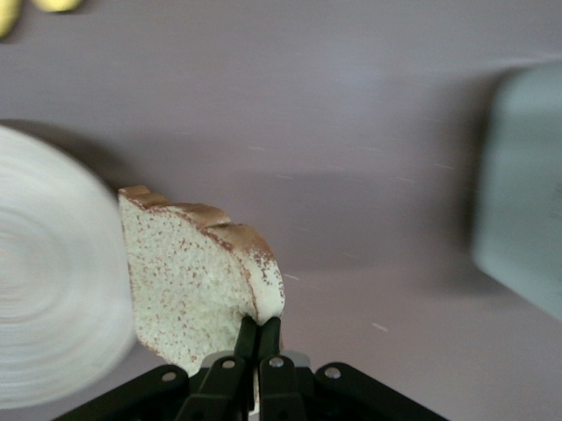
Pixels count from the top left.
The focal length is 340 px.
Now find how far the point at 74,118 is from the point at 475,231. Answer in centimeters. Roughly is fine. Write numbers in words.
Forty-six centimetres.
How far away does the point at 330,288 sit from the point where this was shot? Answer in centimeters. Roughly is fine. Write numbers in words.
Forty-one centimetres.
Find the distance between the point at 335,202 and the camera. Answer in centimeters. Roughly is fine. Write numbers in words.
Thirty-eight centimetres.
